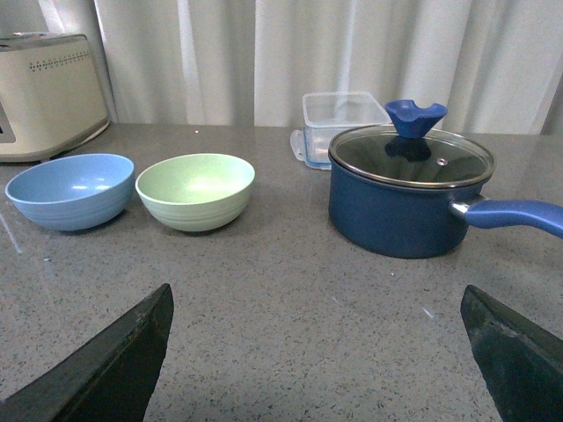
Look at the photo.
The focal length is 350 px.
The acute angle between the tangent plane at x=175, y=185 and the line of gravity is 29°.
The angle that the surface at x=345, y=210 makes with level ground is 88°.
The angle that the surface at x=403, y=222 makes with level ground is 86°.
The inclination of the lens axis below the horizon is 30°.
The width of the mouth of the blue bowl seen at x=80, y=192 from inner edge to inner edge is 5 inches.
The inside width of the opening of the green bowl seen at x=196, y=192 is 5 inches.
